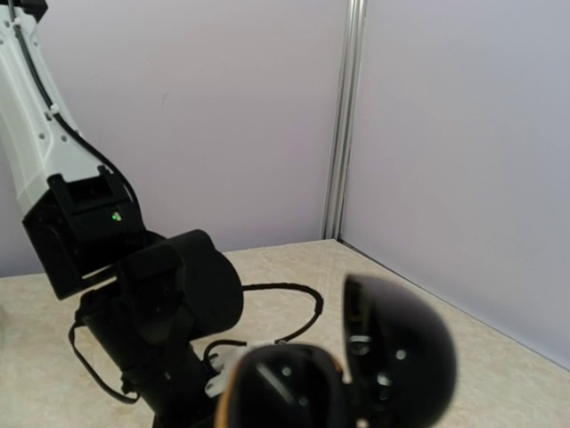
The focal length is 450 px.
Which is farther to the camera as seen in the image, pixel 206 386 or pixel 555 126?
pixel 555 126

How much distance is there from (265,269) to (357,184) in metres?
0.316

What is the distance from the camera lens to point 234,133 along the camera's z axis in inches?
35.39

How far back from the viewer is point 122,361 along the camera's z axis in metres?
0.314

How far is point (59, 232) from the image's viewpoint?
301mm

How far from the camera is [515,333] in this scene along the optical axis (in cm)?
68.8

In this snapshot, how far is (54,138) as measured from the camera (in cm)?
31.7

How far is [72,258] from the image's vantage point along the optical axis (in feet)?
0.974

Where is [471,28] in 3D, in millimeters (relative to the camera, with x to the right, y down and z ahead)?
(330, -319, 717)

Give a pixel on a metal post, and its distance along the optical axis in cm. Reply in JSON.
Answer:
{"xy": [343, 117], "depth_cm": 100.9}

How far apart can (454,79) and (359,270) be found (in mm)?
399

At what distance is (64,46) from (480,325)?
0.825 metres

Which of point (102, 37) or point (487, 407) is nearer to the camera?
point (487, 407)

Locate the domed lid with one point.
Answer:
(396, 358)

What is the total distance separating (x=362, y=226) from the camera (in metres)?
1.014

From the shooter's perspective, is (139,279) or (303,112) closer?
(139,279)

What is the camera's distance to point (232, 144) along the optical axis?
0.905m

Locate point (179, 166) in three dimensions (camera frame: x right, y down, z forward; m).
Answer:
(-0.194, -0.092, 0.859)

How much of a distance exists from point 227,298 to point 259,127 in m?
0.670
